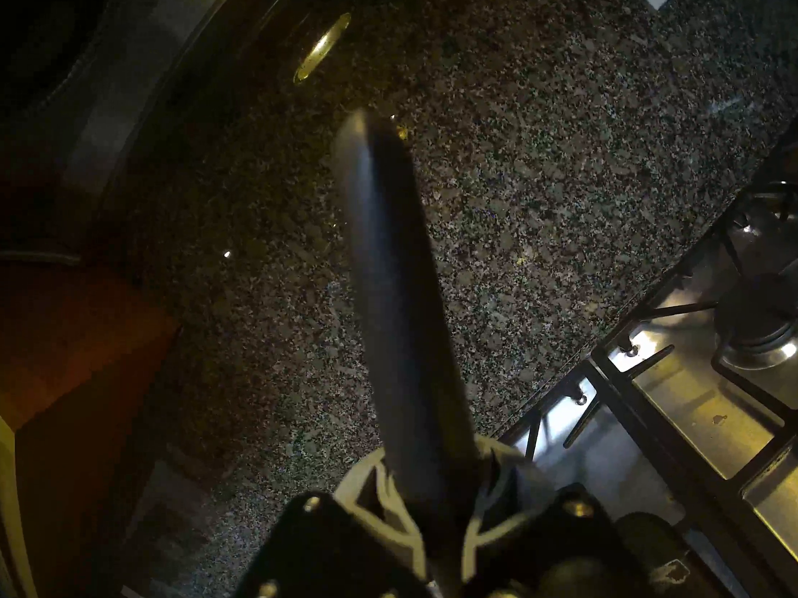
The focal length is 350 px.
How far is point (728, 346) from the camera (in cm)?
28.7
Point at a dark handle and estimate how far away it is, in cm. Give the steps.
Pixel: (422, 410)
Edges: (368, 366), (450, 345)
Size in pixels = √((450 − 368)² + (366 − 345)²) = 85 px
Physical size ≈ 2.1 cm
Depth = focal length × physical size / size in pixels = 350 × 2.1 / 85 = 8.6 cm
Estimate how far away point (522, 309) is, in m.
0.467
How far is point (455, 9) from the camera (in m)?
0.337
